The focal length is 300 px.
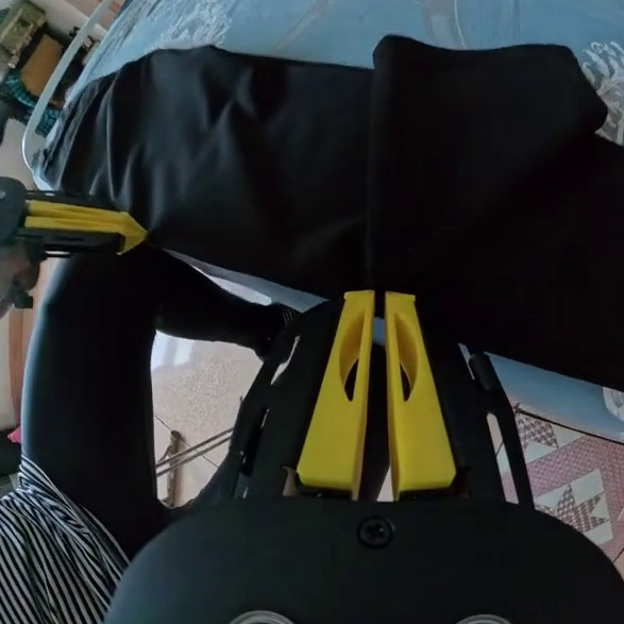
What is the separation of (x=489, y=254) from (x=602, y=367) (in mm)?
165

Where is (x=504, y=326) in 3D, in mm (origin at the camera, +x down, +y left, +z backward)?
(15, -175, -237)

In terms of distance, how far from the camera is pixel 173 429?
1.589 metres

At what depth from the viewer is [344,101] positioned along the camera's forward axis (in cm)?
31.2

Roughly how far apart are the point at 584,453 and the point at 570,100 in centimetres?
121.0

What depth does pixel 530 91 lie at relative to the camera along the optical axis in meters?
0.192

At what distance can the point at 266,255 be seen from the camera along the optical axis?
34.5cm

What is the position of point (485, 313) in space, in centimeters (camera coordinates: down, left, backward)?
(0.2, -15.7, -24.2)

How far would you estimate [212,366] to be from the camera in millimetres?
1450

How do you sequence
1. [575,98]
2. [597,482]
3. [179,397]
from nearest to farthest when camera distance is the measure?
[575,98] → [597,482] → [179,397]

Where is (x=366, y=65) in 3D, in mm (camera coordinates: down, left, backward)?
(-326, -55, -313)

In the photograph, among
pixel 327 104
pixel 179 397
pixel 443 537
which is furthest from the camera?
pixel 179 397

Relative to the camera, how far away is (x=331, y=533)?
47 millimetres

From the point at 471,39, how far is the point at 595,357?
0.418 meters

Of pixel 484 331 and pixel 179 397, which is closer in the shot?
pixel 484 331

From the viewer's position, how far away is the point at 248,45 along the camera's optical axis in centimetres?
40.5

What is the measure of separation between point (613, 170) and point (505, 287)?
0.183m

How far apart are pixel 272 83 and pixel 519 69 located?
0.318 metres

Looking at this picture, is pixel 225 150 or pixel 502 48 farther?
pixel 225 150

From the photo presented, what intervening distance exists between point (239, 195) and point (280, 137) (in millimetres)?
88

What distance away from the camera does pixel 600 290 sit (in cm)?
18.9

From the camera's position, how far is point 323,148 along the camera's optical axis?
317 millimetres
